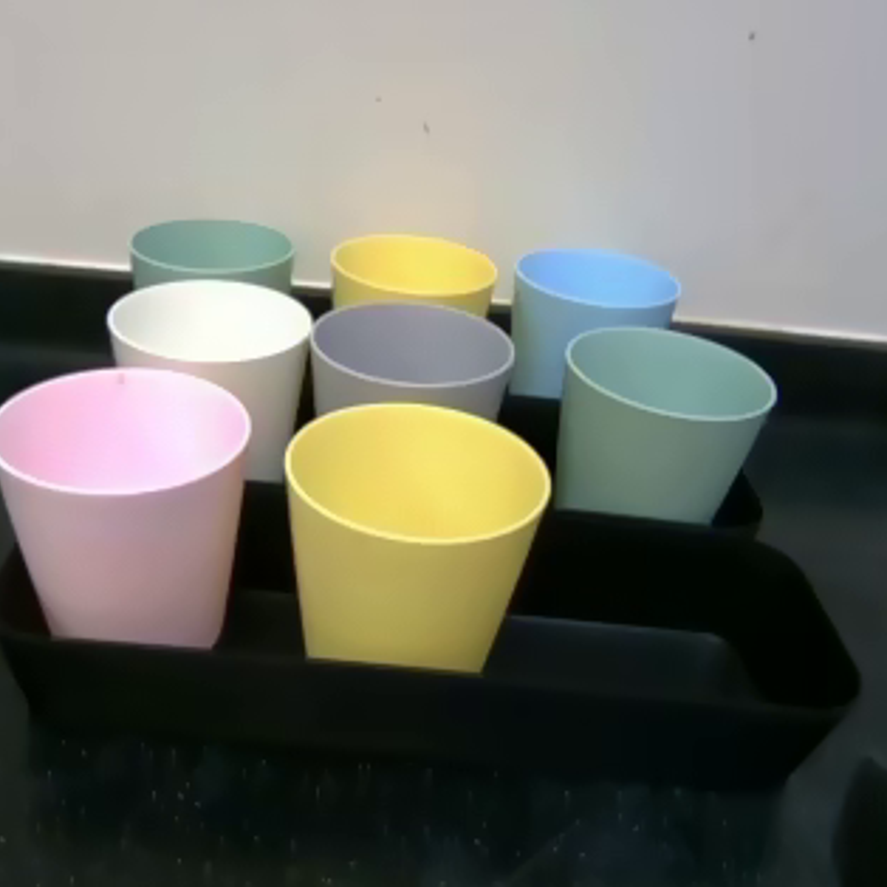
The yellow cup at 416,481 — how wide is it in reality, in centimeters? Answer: 6.5cm
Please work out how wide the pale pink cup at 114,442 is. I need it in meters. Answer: 0.065m
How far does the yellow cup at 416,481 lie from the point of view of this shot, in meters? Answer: 0.294m
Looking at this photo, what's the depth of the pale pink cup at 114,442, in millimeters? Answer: 297mm
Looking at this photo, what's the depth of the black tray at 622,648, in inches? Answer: 13.3in
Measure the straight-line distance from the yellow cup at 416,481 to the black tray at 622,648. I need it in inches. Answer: 4.3in
